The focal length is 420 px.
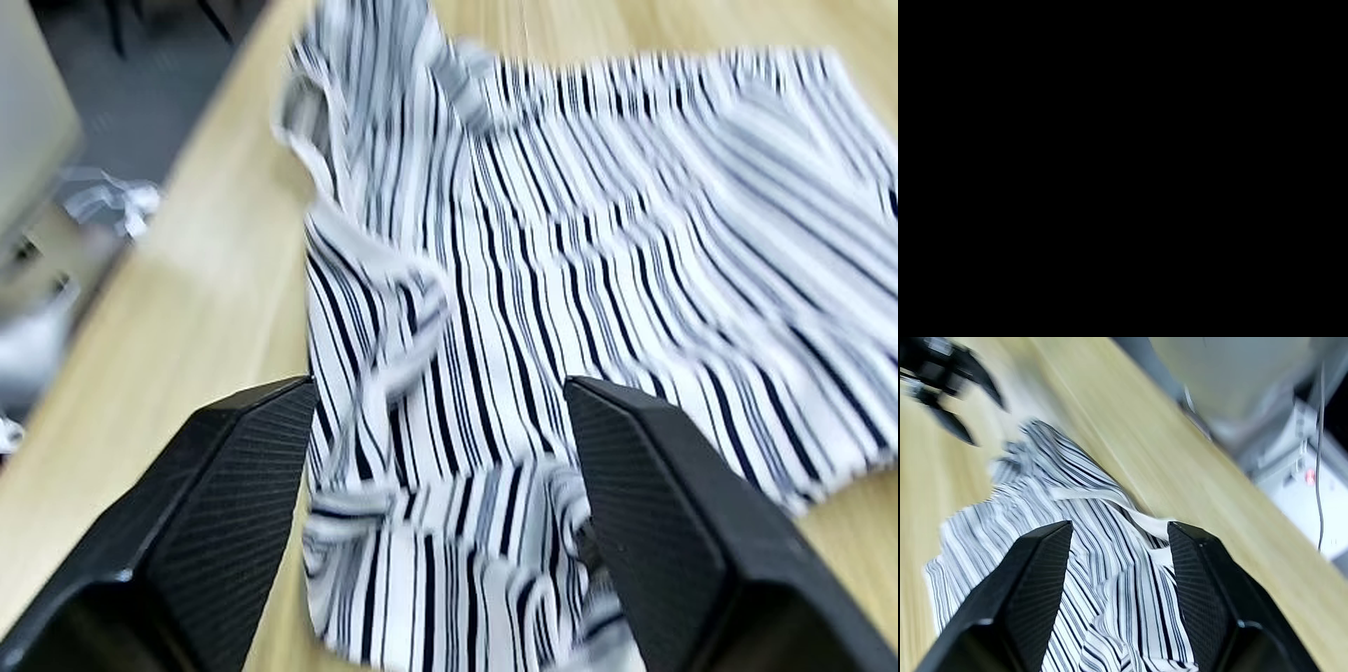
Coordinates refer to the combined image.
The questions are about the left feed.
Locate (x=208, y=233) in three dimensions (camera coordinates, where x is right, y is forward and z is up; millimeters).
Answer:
(-136, 241, 72)

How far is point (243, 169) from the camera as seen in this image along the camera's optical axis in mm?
271

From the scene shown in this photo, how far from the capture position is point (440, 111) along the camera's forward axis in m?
0.258

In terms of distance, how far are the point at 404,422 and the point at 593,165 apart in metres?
0.194

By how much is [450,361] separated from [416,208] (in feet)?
0.343

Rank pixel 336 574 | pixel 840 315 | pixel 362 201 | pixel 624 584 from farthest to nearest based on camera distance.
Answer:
pixel 362 201 > pixel 840 315 > pixel 336 574 > pixel 624 584

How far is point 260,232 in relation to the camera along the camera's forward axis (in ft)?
0.782

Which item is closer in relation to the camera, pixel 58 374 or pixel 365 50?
pixel 58 374

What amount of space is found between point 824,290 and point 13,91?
0.358 metres

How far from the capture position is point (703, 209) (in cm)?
22.9

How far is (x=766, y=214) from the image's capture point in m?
0.224

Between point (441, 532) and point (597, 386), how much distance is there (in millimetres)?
86

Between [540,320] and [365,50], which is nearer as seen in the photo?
[540,320]

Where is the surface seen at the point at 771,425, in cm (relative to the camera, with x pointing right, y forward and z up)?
(12.2, 16.2, -2.5)

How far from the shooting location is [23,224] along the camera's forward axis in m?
0.177

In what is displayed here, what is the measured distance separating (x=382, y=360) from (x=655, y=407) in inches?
5.02

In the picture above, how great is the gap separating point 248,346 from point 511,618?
0.508 feet

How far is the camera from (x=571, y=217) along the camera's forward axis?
0.762ft

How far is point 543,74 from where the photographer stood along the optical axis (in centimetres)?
31.1

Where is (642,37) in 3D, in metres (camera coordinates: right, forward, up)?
(0.156, 0.341, 0.261)

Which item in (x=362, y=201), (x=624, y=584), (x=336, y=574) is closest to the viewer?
(x=624, y=584)

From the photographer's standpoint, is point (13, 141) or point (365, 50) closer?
point (13, 141)

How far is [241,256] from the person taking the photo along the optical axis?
0.229 meters
